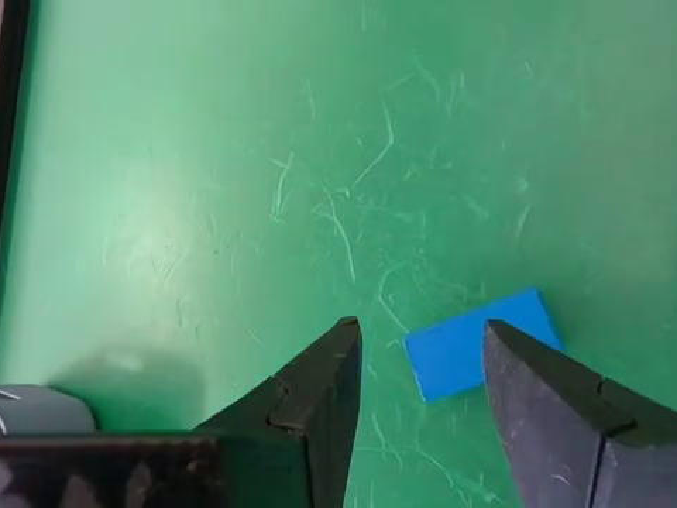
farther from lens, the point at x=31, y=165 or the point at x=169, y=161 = the point at x=31, y=165
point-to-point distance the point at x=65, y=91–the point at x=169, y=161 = 13.9 cm
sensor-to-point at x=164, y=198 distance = 31.7 cm
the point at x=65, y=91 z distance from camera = 38.4 cm
